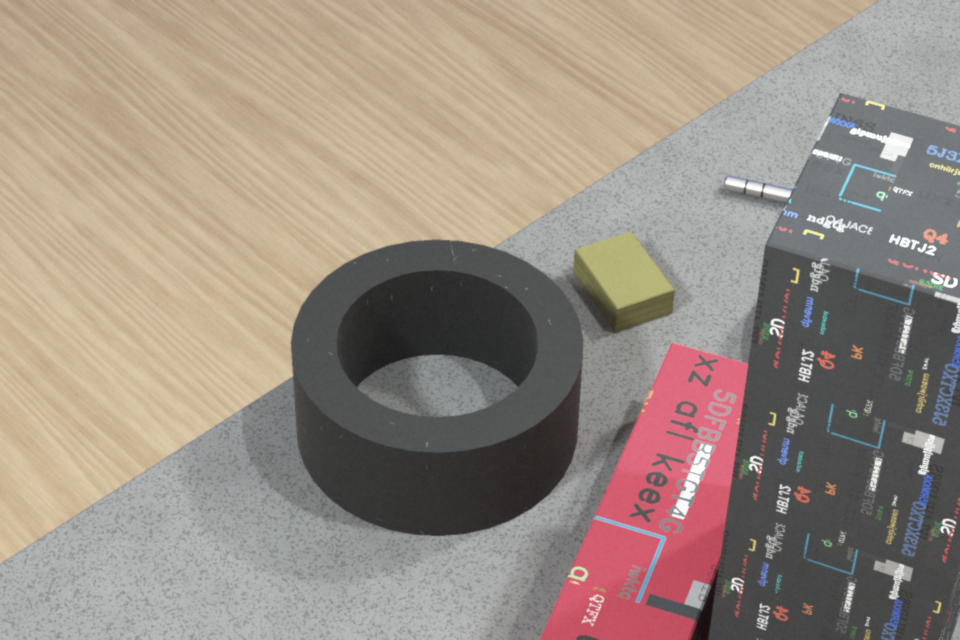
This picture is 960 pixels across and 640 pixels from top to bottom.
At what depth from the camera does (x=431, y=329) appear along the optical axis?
0.916 meters

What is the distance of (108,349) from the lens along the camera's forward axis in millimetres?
2155

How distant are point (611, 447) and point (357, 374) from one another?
4.12 inches

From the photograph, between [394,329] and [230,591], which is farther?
[394,329]

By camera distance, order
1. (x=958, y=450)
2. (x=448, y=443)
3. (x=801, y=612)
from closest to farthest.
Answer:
(x=958, y=450)
(x=801, y=612)
(x=448, y=443)

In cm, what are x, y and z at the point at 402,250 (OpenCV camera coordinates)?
(-3.0, -2.7, 89.9)

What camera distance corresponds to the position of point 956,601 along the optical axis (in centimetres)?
77.5

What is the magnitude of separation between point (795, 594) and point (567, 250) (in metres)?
0.261

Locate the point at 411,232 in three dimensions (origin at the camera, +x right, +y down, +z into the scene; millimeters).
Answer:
(-68, -86, 2270)

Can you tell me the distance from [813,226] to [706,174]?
354mm

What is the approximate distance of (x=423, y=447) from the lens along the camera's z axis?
829 mm

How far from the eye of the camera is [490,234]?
7.447ft

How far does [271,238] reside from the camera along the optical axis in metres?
2.262

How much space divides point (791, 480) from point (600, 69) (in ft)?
5.797

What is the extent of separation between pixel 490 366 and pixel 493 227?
1.359 m

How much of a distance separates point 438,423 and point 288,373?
131.0 centimetres

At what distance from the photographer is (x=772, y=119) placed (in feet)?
3.378

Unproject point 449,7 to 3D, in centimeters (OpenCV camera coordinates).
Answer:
(-3.3, -34.2, 251.7)

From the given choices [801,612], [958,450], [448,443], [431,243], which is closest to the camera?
[958,450]

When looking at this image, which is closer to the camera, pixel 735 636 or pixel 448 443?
pixel 735 636

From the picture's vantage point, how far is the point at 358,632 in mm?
831

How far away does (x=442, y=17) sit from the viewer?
8.219ft

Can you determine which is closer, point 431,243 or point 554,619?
point 554,619
